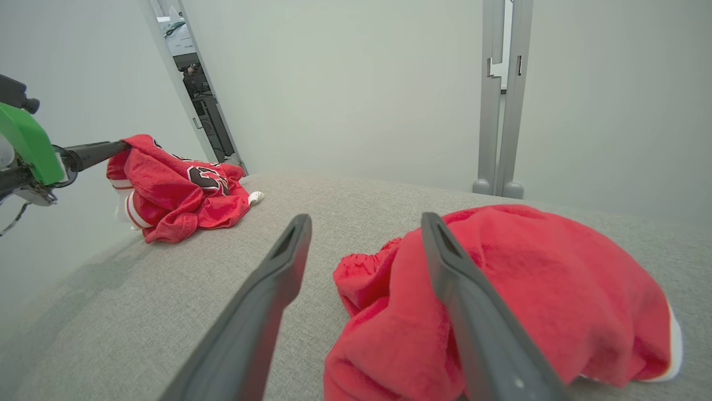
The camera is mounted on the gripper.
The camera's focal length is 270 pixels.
What depth does the camera see the spot at (441, 93) at?
Answer: roughly 612 mm
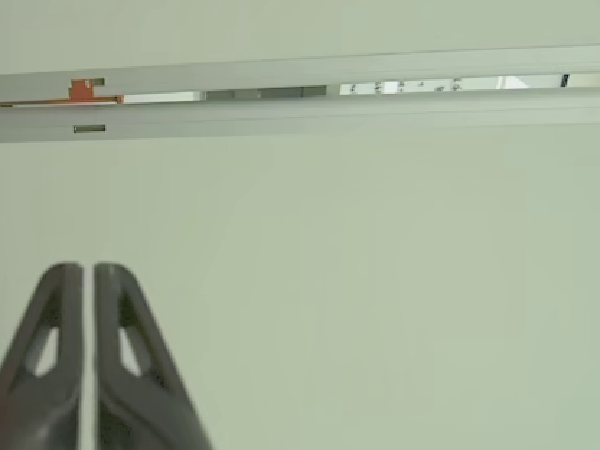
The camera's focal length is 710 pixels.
What depth does the camera see the spot at (362, 245) at?
Answer: roughly 884 mm
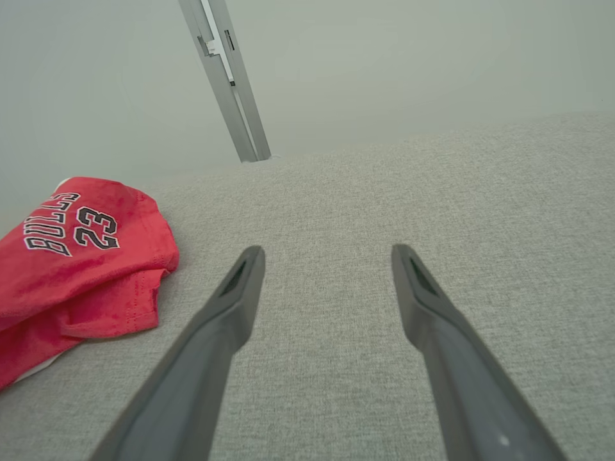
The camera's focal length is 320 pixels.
What depth does the camera see the grey post at pixel (221, 79) at?
Answer: roughly 649 mm
